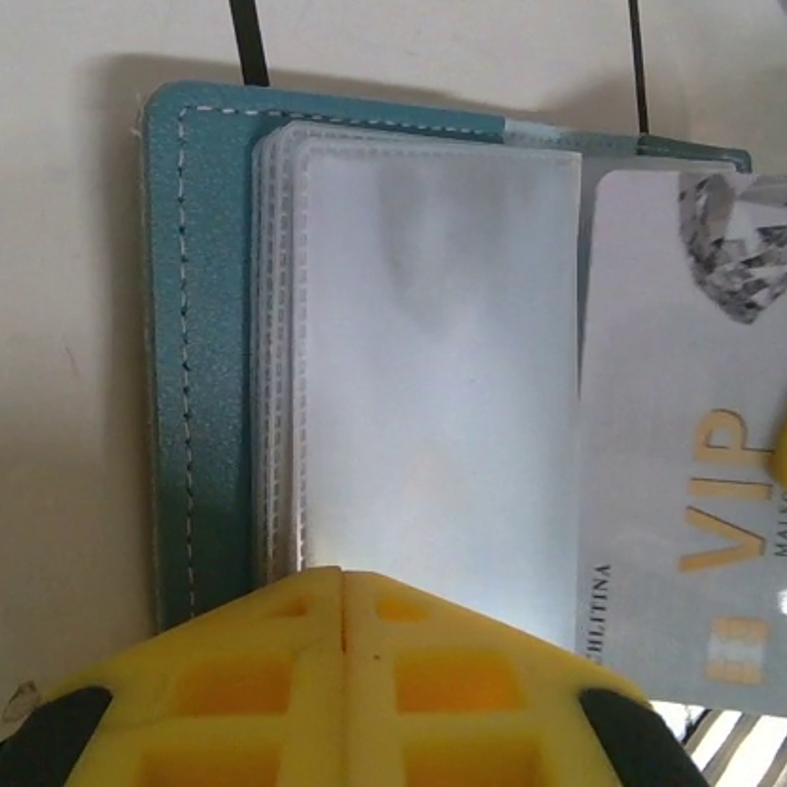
If you swept your gaze across the photo from one side edge to the other, which edge, right or left, should you start from to reach the open card holder @ 193,352 as early as possible?

Left.

Which side of the image centre has room free of the silver plastic VIP credit card @ 704,447, right or left?

Left.

The open card holder @ 193,352 would end up on which side, right or left, if the picture were turned through 360°?

Left.

